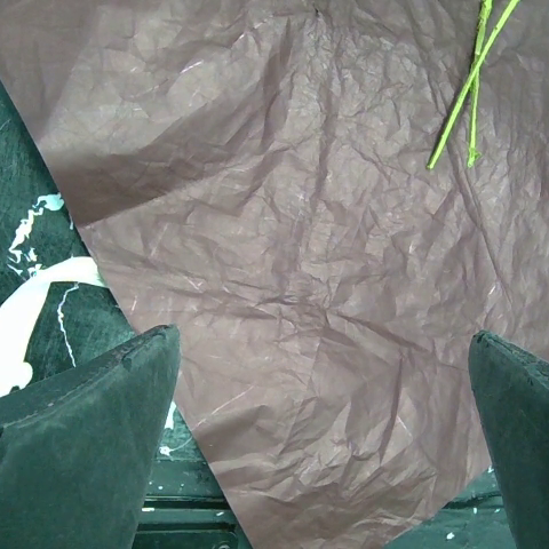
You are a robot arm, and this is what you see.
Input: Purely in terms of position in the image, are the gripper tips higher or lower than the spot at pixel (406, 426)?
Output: higher
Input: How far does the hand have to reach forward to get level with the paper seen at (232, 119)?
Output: 7.7 in
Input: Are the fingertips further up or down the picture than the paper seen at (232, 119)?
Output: down
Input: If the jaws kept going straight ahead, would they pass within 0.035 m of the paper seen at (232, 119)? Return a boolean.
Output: false
